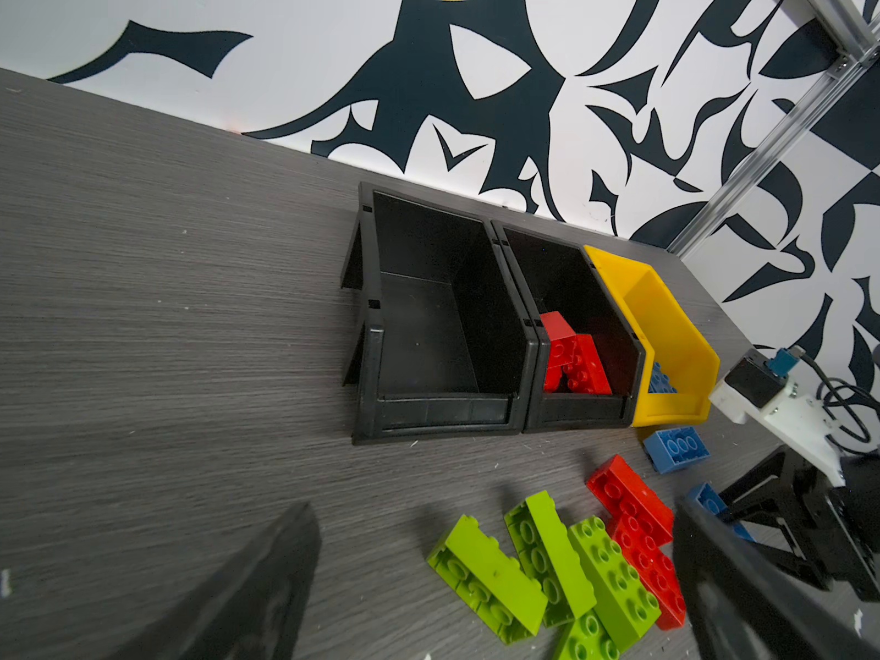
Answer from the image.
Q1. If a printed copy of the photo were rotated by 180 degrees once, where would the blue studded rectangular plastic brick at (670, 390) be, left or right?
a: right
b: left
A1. b

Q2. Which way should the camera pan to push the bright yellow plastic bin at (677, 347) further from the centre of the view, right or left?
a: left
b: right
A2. a

